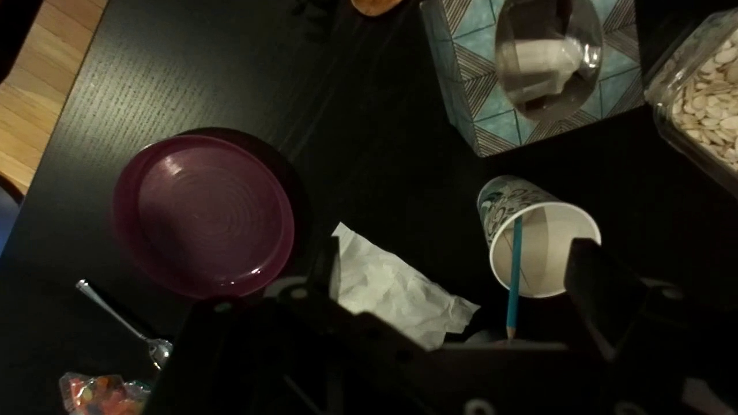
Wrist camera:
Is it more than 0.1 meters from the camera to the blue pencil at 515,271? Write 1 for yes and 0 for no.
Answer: 1
